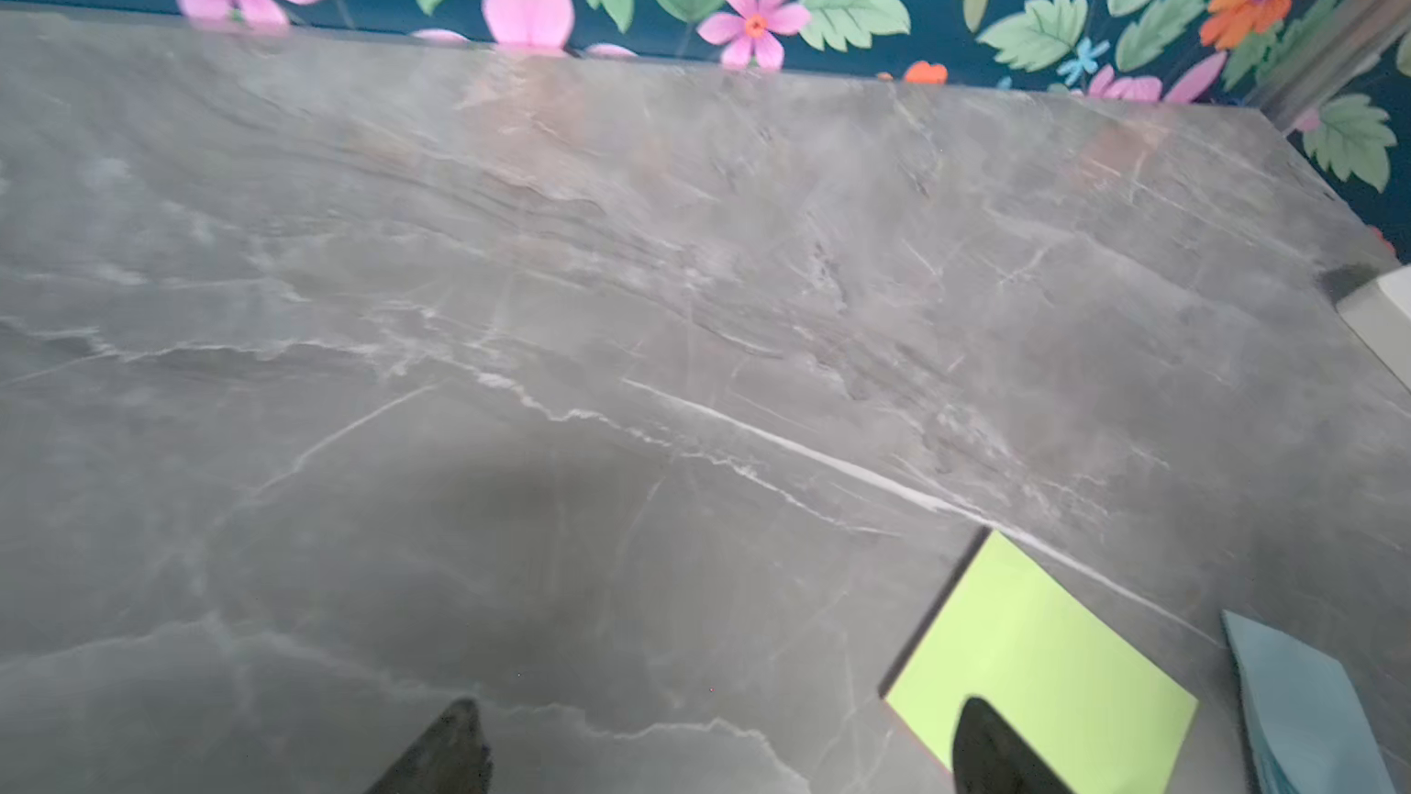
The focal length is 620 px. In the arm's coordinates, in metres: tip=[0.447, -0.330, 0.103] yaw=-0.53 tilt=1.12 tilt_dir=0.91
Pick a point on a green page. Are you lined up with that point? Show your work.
Green page: pixel (1014, 646)
Spot straight below the gripper: (648, 782)
Error right in the image ≈ 0.120 m
Error up in the image ≈ 0.039 m
Image right, in the arm's axes = (cos(yaw), sin(yaw)) = (cos(-0.53), sin(-0.53)) = (0.863, -0.506)
Image up, in the arm's axes = (-sin(yaw), cos(yaw)) = (0.506, 0.863)
Move = error right × image right + error up × image up = 0.120 × (0.863, -0.506) + 0.039 × (0.506, 0.863) = (0.123, -0.027) m
Target = tip + move = (0.447, -0.330) + (0.123, -0.027) = (0.570, -0.357) m
Distance to move = √(0.123² + (-0.027)²) = 0.126 m
Lined up (within 0.02 m)? 0.126 ≥ 0.02, so no
